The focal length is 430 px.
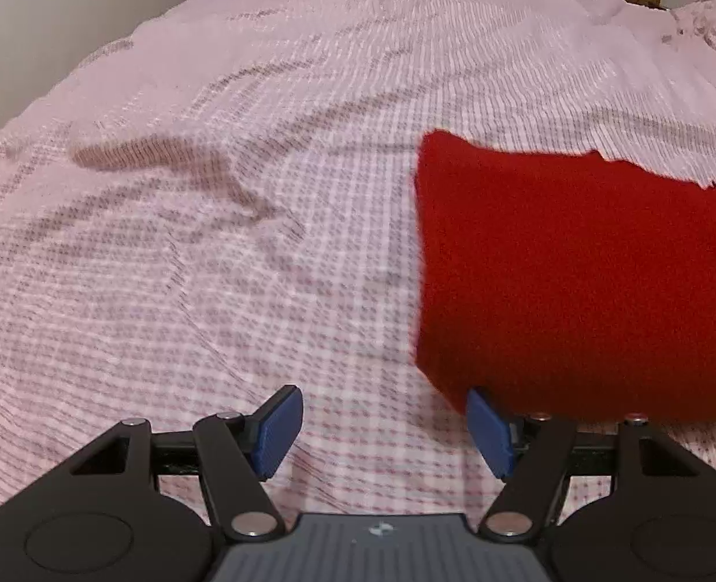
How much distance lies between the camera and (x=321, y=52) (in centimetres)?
49.6

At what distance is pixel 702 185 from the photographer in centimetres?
29.3

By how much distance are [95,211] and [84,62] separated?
26.57 inches

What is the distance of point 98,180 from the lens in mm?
317

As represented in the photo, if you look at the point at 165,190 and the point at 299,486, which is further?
the point at 165,190

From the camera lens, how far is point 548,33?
57.5cm

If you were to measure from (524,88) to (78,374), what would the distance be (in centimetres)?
47.7

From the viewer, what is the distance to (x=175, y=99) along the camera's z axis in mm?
422

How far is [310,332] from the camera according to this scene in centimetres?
22.3

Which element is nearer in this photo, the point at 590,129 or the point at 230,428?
the point at 230,428

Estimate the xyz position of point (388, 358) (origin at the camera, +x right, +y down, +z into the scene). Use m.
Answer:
(0.015, 0.033, 0.211)

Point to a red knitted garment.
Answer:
(615,279)

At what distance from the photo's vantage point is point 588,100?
0.378 metres

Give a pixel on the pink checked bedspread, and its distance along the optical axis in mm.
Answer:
(211, 221), 283 mm

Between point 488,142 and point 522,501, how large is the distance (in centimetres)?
31.8

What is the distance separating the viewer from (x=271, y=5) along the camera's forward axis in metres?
0.753

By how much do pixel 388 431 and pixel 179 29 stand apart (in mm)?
851

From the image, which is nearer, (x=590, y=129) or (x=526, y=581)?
(x=526, y=581)

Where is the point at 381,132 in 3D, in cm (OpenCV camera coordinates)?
(1.8, -12.9, 33.5)
